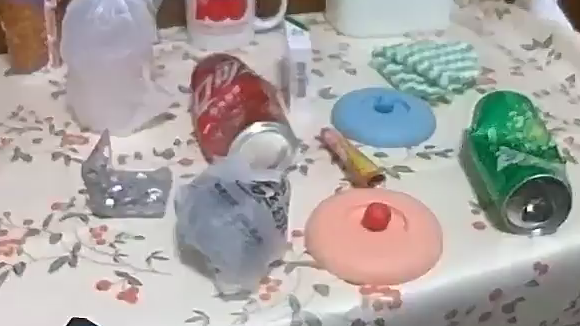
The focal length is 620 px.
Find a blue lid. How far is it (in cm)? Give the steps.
Position in the image: (383, 113)
Edges: (331, 118), (435, 118)
Size in pixels = 435 - 331 = 104 px
Actual size ≈ 9.4 cm
Depth = focal length × actual size / size in pixels = 620 × 9.4 / 104 = 56.0 cm
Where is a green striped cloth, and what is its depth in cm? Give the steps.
Position in the image: (428, 63)
Edges: (377, 72), (481, 72)
Size in pixels = 481 - 377 = 104 px
Actual size ≈ 10.9 cm
Depth = focal length × actual size / size in pixels = 620 × 10.9 / 104 = 65.0 cm
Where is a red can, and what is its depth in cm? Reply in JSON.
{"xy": [243, 108], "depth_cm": 47.1}
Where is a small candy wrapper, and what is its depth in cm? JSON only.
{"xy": [353, 158], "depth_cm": 47.6}
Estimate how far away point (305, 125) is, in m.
0.55
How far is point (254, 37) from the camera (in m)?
0.71
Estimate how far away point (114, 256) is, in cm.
39.1
